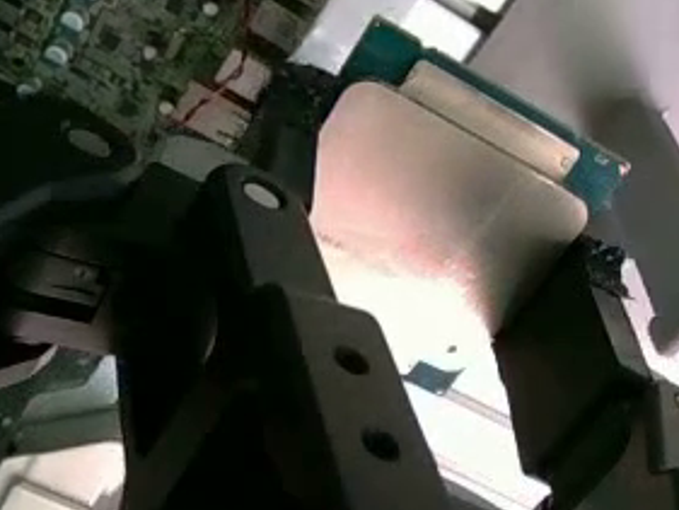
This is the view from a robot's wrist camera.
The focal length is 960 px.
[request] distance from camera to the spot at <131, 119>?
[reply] 36.9 cm
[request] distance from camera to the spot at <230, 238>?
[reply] 10.0 cm
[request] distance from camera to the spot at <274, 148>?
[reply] 12.6 cm
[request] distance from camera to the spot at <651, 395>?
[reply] 11.9 cm
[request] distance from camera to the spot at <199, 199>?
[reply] 11.1 cm
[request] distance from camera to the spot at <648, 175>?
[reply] 33.6 cm
